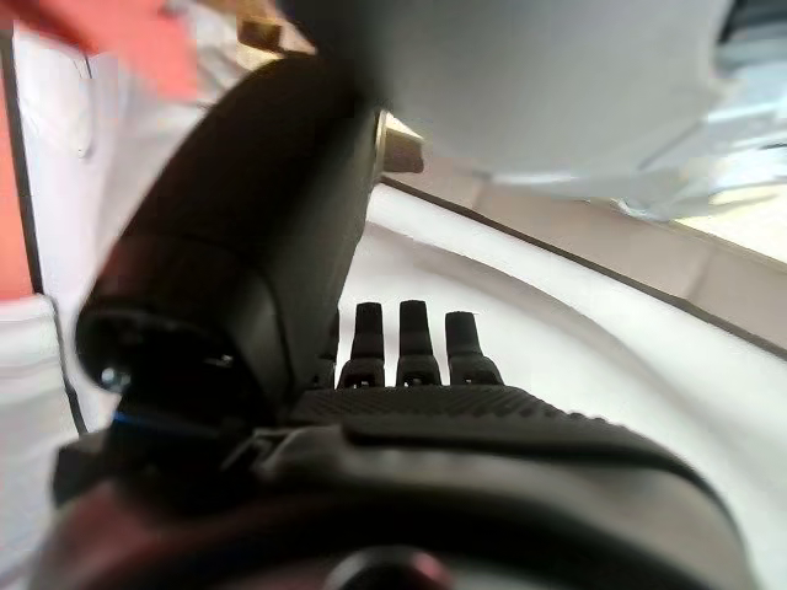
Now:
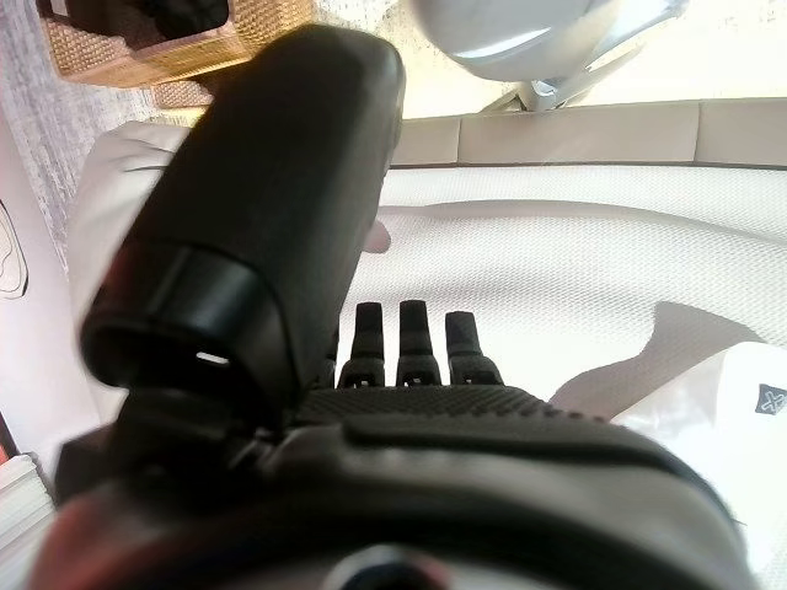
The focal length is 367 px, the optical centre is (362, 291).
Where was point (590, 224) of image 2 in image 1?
[536, 330]
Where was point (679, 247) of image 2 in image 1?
[599, 383]
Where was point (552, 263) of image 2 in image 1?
[487, 351]
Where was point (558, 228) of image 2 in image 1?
[507, 322]
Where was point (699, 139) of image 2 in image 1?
[698, 280]
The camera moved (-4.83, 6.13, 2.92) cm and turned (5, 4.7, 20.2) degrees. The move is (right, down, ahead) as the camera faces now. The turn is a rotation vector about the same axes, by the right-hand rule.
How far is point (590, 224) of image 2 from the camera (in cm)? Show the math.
Same point in image 1: (536, 330)
Lens distortion: small
Without the rotation = (536, 330) rotated by (-5, -4.7, -20.2) degrees = (510, 304)
Parallax in x = 510 - 590 = -80 px
Pixels from centre = 510 - 362 = 148 px
Depth = (focal length * move right - pixels from centre * move ahead) / parallax = (367 * (-4.83) - 148 * 2.92) / (-80) = (-1772.61 - 432.16) / (-80) = -2204.77 / (-80) = 27.6 cm
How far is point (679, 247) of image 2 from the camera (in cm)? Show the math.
Same point in image 1: (599, 383)
Lens distortion: small
Without the rotation = (599, 383) rotated by (-5, -4.7, -20.2) degrees = (584, 331)
Parallax in x = 584 - 679 = -95 px
Pixels from centre = 584 - 362 = 222 px
Depth = (focal length * move right - pixels from centre * move ahead) / parallax = (367 * (-4.83) - 222 * 2.92) / (-95) = (-1772.61 - 648.24) / (-95) = -2420.85 / (-95) = 25.5 cm
